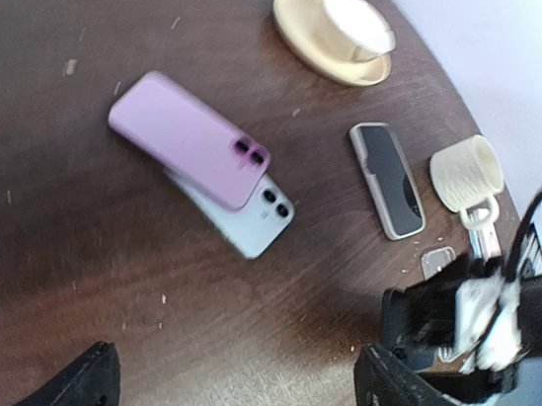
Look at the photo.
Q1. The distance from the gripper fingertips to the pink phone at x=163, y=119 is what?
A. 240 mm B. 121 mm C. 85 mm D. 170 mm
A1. A.

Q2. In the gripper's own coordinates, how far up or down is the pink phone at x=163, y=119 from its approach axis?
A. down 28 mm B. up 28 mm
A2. B.

